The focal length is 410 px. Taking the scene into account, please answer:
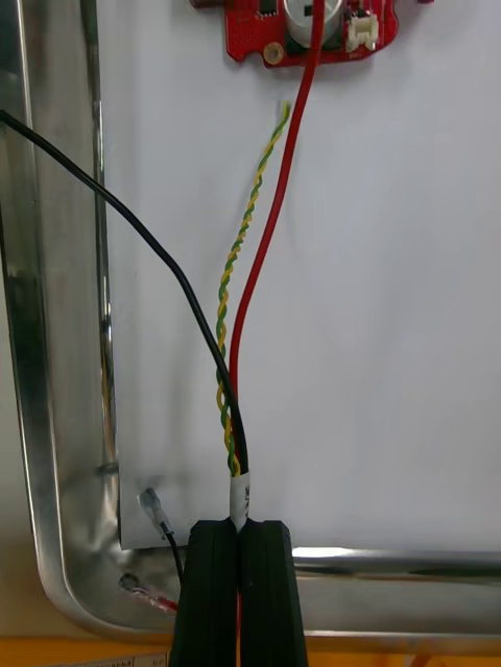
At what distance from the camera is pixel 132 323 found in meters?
0.16

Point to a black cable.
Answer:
(132, 218)

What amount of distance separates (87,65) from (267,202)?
7.1 centimetres

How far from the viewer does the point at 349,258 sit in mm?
151

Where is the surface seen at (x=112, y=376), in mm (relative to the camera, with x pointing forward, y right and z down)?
(163, -51, 17)

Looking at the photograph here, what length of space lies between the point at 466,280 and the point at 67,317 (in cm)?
14.4

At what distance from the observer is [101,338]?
0.505ft

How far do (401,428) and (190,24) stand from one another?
0.548 ft

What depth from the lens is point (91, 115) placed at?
132 mm

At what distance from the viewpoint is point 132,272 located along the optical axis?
0.15 metres

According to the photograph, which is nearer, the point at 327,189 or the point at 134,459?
the point at 327,189

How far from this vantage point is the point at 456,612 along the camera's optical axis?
0.17 meters

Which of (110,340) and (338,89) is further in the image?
(110,340)

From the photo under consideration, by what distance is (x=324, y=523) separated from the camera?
185 mm

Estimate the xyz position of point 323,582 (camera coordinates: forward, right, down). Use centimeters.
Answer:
(18.4, 3.7, 11.2)

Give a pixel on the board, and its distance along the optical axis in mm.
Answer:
[307, 26], 110 mm

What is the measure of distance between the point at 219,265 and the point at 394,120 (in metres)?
0.08

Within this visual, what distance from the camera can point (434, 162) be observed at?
14.2 centimetres
